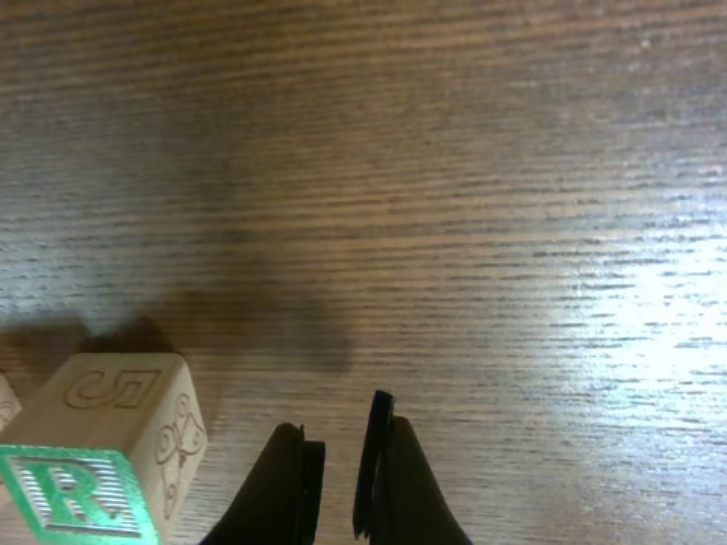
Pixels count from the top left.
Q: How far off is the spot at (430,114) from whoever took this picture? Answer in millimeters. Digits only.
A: 86
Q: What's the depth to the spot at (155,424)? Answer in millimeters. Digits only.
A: 97
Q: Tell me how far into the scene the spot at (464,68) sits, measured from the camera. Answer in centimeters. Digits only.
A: 8.3
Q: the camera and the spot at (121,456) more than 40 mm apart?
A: Yes
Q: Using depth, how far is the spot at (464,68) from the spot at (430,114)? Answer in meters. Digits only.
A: 0.009
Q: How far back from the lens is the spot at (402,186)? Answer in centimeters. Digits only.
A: 9.3
